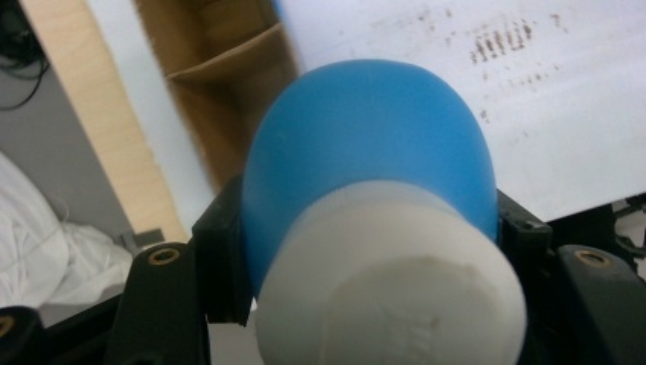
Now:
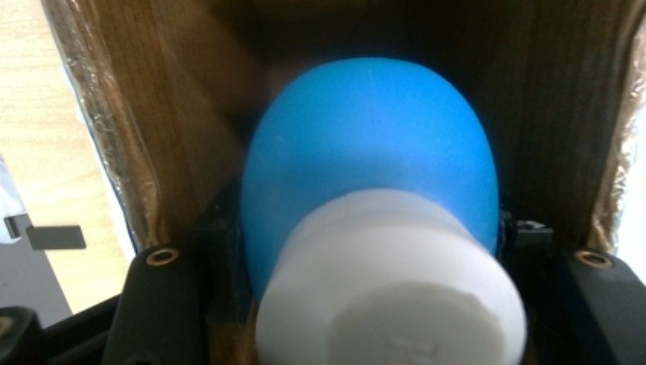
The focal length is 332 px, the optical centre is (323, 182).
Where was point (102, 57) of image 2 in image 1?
[186, 118]
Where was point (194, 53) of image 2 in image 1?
[207, 114]
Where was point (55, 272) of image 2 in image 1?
hidden
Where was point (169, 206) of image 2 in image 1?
[207, 156]
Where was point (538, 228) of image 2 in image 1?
on the gripper
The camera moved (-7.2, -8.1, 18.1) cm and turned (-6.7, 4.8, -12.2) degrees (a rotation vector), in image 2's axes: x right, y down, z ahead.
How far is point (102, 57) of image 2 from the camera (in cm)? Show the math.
Match in image 1: (186, 118)
Lens distortion: small
Without the rotation = (186, 118) rotated by (6.7, -4.8, 12.2) degrees = (169, 40)
Disparity in x = 169 - 102 = 67 px
Pixels from centre = 169 - 323 = -154 px
Depth = (focal length * move right - pixels from centre * move ahead) / disparity = (332 * (-7.2) - (-154) * 18.1) / 67 = (-2390.4 - (-2787.4)) / 67 = 397 / 67 = 5.9 cm
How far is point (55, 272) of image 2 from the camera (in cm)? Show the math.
Match in image 1: hidden, so can't triangulate
Depth by eye: about 29.6 cm
